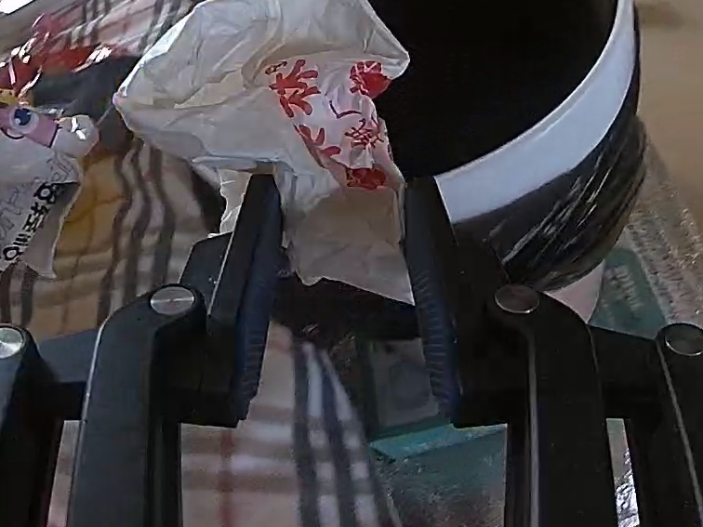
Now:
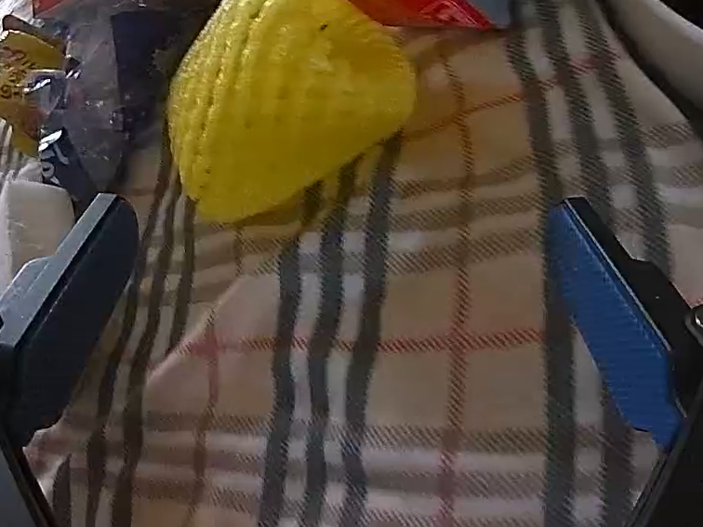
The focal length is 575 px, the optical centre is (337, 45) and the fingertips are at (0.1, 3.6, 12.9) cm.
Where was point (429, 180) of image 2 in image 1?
[67, 249]
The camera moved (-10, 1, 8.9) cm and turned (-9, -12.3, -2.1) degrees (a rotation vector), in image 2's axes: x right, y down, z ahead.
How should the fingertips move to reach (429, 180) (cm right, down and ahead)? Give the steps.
Match in image 1: (67, 249)
Lens distortion: too large to triangulate
Estimated depth ≈ 16.7 cm
Right of the camera ≈ 2.8 cm
Down from the camera ≈ 4.1 cm
Offset = (right, down, depth) - fingertips = (2.8, 4.1, 16.7) - (0.1, 3.6, 12.9) = (2.7, 0.5, 3.8) cm
Would the fingertips close on that exact spot? no
